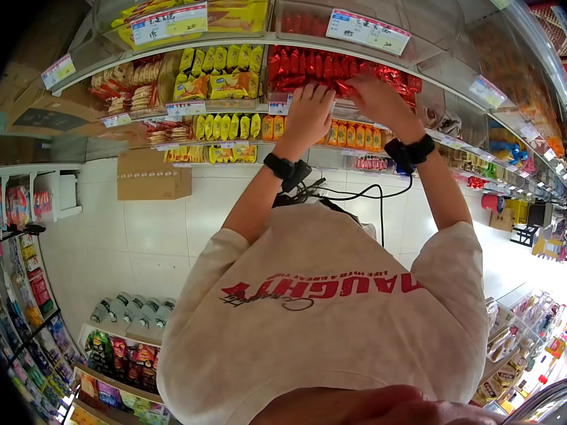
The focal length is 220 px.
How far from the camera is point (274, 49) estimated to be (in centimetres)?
40.9

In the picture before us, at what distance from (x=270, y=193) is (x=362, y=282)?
23.2cm

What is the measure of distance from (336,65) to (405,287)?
494 mm

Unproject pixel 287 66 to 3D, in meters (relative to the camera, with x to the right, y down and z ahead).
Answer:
(0.001, -0.336, 0.419)

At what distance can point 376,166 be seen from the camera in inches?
44.79

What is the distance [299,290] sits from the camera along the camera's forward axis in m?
0.275

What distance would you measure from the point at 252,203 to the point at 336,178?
49.52 inches

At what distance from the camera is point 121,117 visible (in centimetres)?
42.7

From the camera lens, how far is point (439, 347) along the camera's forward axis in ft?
0.499

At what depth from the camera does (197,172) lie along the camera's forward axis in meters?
1.435

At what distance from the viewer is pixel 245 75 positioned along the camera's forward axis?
45.8cm

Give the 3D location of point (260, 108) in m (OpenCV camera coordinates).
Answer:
(-0.066, -0.281, 0.542)

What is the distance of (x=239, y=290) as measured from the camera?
292 millimetres

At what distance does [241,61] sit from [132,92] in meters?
0.321

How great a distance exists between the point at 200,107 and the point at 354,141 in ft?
1.888

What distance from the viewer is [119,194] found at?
3.809 feet

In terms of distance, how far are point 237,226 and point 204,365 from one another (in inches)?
10.25

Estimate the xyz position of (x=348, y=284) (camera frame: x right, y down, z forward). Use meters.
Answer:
(0.086, 0.097, 0.272)
